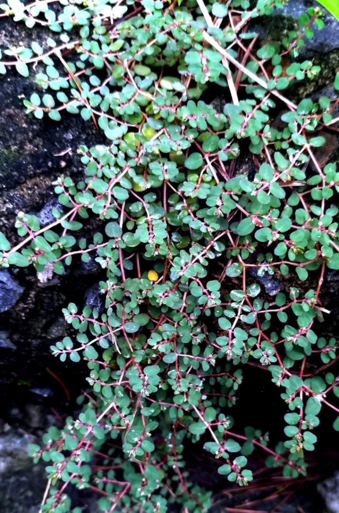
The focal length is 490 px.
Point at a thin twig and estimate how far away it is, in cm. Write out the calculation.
Pixel: (246, 71)
Opposite edges: (197, 1), (295, 110)
Size in pixels = √((295 - 197)² + (110 - 1)²) = 147 px
Actual size ≈ 4.7 cm
Depth = focal length × actual size / size in pixels = 490 × 4.7 / 147 = 15.7 cm
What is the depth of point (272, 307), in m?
0.171
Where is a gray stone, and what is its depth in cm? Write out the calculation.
Pixel: (267, 281)
Opposite edges: (251, 269), (280, 291)
Size in pixels = √((280 - 251)² + (291 - 269)²) = 36 px
Actual size ≈ 1.3 cm
Depth = focal length × actual size / size in pixels = 490 × 1.3 / 36 = 17.7 cm
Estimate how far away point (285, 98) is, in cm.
15.7
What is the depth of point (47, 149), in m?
0.163
